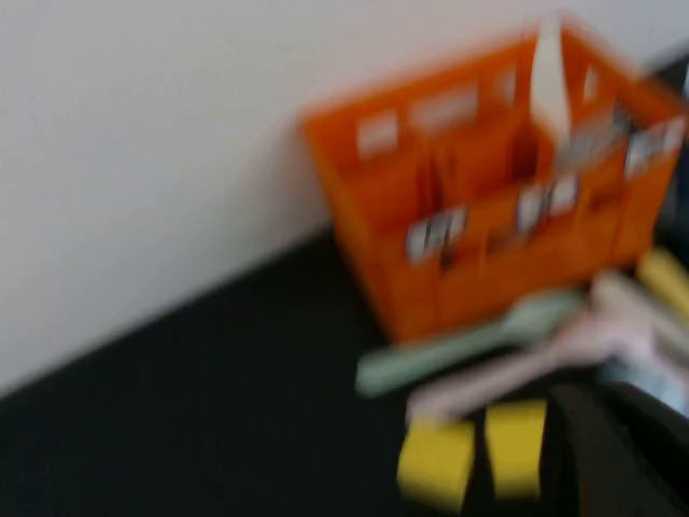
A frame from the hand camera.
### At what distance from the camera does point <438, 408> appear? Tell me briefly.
Along the camera's viewing axis, point <438, 408> is 0.395 m out.

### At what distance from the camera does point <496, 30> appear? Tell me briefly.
Along the camera's viewing axis, point <496, 30> is 0.466 m out.

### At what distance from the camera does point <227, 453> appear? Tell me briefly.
Along the camera's viewing axis, point <227, 453> is 0.414 m out.

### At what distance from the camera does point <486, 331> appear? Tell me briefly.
Along the camera's viewing axis, point <486, 331> is 0.423 m out.

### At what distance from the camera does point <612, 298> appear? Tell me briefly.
Along the camera's viewing axis, point <612, 298> is 0.418 m out.

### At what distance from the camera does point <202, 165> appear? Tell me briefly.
Along the camera's viewing axis, point <202, 165> is 0.428 m out.

